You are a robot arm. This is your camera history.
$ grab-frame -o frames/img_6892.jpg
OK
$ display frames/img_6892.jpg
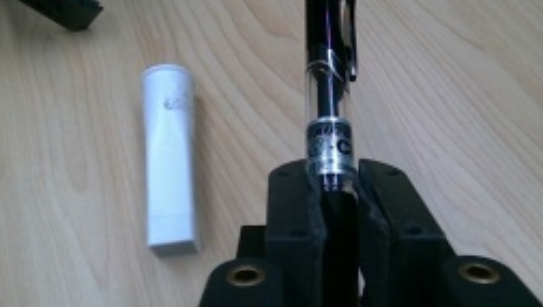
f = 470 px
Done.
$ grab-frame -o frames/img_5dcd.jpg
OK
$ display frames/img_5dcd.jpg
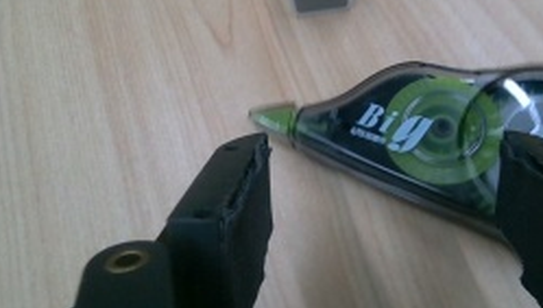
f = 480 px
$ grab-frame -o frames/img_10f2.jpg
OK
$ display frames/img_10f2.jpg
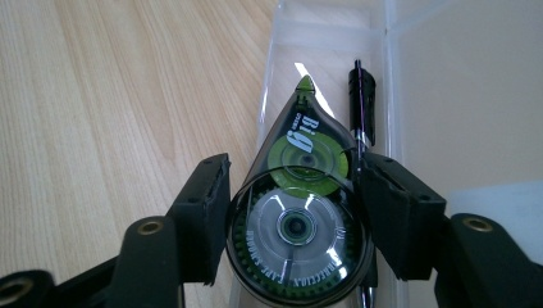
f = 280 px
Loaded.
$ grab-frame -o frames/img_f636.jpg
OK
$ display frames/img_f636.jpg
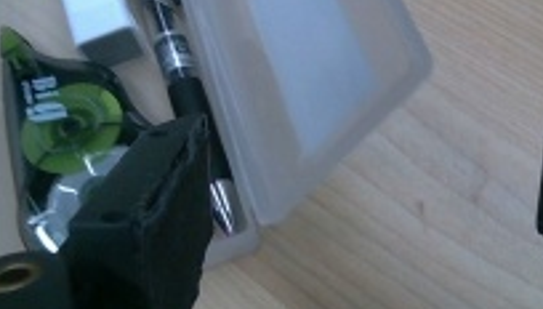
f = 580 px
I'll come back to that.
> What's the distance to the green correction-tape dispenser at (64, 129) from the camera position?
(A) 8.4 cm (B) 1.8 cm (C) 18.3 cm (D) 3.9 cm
(C)
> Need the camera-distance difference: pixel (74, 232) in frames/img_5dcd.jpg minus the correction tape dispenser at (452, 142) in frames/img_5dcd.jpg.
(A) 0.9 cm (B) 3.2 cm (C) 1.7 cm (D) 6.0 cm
(B)
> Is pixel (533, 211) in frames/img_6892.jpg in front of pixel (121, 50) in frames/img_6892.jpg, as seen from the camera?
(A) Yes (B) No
(A)
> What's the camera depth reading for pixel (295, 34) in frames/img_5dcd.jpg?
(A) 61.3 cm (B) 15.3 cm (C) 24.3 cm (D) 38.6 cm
(B)
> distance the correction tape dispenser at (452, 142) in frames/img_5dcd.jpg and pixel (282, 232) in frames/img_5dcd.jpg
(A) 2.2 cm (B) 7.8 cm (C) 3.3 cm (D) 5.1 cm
(D)
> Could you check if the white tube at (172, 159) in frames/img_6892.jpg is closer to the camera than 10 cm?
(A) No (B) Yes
(A)
